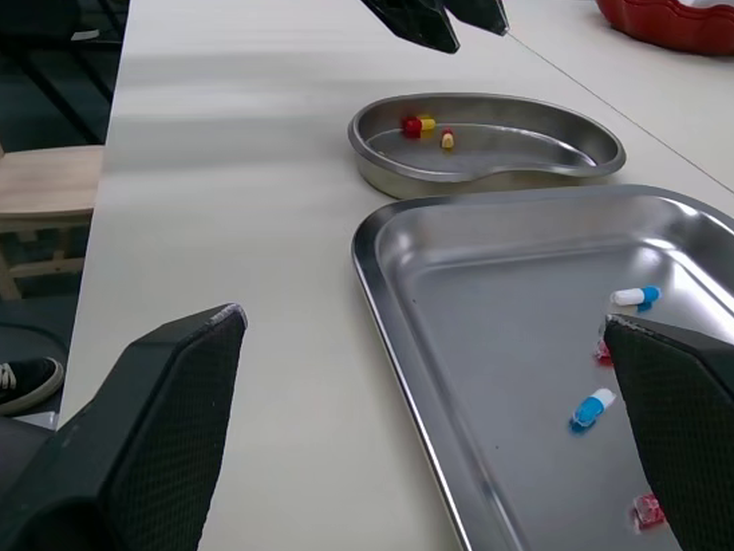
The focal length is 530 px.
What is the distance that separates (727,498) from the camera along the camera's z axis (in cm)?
6.4

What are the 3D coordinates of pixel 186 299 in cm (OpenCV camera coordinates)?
(-7.9, 1.1, 23.0)

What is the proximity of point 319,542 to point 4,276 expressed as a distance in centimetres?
126.1

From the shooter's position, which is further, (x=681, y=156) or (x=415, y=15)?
(x=681, y=156)

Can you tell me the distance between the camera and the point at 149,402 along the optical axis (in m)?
0.06

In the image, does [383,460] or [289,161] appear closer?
[383,460]

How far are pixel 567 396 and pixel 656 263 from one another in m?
0.12

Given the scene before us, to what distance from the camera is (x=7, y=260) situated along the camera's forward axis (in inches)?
47.06

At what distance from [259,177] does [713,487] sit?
0.28 m

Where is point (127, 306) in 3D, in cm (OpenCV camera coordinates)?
(-10.2, 1.3, 22.6)

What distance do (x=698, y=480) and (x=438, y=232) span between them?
7.80 inches

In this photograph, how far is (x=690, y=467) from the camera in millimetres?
72

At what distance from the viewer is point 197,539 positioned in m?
0.08

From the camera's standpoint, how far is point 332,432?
18.2 centimetres

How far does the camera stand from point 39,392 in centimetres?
100.6

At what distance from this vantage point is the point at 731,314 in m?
0.25

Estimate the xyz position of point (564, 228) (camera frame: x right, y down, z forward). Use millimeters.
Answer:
(106, -25, 277)

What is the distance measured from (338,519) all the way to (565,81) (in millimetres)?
460

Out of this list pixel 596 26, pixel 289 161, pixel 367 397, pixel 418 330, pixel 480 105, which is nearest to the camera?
pixel 367 397

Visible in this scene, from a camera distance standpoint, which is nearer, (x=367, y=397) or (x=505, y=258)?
(x=367, y=397)

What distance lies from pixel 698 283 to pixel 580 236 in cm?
6.4

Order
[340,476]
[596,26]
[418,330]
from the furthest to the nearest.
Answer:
[596,26] > [418,330] > [340,476]

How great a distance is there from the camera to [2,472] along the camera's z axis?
322 millimetres
